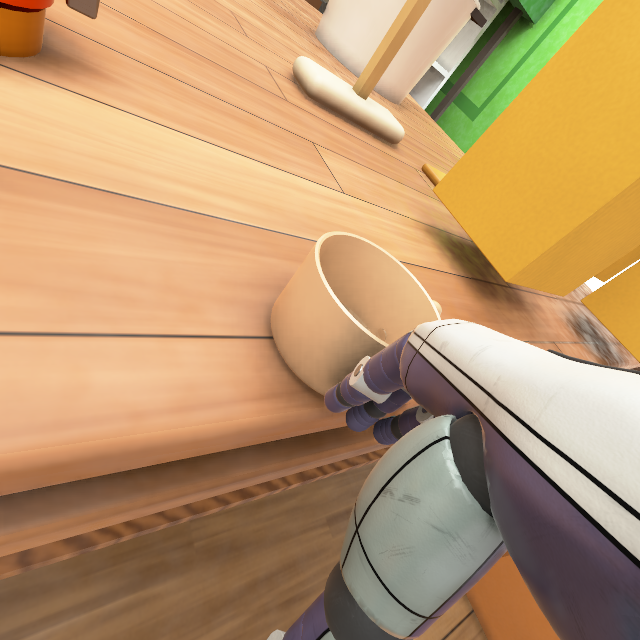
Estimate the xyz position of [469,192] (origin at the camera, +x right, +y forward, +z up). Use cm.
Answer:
(19.9, 49.9, 17.0)

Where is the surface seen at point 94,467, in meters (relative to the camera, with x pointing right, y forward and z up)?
(-0.094, 0.157, -0.062)

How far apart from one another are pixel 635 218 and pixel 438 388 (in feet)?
1.666

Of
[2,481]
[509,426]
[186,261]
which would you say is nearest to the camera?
[509,426]

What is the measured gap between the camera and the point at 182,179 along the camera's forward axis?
288 mm

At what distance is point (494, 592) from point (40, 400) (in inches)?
53.95

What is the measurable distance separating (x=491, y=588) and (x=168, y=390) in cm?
132.9

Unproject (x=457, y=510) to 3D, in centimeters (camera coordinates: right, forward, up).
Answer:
(2.6, 7.1, -3.6)

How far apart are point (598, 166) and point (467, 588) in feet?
1.520

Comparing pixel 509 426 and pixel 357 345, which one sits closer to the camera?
pixel 509 426

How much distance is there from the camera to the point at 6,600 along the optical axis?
63.1 centimetres

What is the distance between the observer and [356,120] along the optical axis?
0.708m

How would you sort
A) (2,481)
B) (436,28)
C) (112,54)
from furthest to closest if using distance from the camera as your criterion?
(436,28)
(112,54)
(2,481)

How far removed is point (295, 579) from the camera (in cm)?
90.9

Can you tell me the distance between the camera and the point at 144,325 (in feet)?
0.625

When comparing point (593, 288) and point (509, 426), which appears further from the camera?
point (593, 288)

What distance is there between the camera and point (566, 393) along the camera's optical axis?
63 millimetres

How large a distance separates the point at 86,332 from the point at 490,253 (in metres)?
0.451

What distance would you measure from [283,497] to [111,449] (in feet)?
3.182

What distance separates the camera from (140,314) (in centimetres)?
19.3

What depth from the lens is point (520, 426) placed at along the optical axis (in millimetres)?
64

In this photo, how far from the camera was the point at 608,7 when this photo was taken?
391mm

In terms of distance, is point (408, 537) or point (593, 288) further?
point (593, 288)
